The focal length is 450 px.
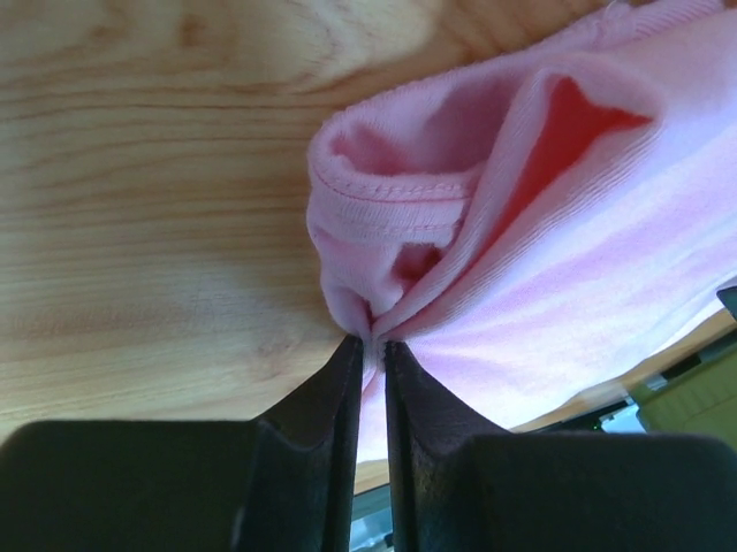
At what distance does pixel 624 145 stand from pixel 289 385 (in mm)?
130

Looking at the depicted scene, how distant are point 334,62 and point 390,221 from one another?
0.030m

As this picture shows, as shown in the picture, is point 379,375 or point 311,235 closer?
point 311,235

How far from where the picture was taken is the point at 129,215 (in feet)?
0.260

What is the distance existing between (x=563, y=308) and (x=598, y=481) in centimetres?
12.8

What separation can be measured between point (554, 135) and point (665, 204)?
0.057 m

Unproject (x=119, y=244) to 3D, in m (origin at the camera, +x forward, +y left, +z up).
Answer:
(0.083, 0.048, 0.007)

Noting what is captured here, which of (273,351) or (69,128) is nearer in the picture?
(69,128)

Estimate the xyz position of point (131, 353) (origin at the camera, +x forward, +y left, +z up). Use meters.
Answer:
(0.111, 0.061, -0.019)

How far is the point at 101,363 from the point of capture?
4.33 inches

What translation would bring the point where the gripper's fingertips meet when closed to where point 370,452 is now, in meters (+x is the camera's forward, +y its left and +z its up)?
(0.051, 0.002, -0.057)

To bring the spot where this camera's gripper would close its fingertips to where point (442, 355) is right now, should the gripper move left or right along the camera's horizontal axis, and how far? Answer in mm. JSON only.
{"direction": "right", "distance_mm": 24}

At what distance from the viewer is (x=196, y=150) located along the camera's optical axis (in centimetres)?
7.4

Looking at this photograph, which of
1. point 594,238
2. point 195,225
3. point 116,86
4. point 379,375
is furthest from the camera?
point 379,375

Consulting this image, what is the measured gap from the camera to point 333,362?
0.112m

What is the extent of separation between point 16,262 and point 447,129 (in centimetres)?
8.1

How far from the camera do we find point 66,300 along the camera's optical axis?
0.089m

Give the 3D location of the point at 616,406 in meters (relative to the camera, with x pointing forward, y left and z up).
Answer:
(0.666, -0.360, -0.191)

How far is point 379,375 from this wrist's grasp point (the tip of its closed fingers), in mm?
12

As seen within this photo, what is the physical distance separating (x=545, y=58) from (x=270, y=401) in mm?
141

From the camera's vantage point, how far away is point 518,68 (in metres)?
0.079

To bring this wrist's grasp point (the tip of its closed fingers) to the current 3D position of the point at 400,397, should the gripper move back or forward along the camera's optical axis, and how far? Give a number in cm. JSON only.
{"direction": "back", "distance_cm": 5.8}

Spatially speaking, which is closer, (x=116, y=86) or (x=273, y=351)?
(x=116, y=86)

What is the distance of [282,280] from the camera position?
11.1cm

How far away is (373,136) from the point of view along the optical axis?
0.269 ft

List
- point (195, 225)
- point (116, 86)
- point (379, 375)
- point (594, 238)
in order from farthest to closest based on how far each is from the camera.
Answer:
point (379, 375) → point (594, 238) → point (195, 225) → point (116, 86)

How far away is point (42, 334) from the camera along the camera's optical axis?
94mm
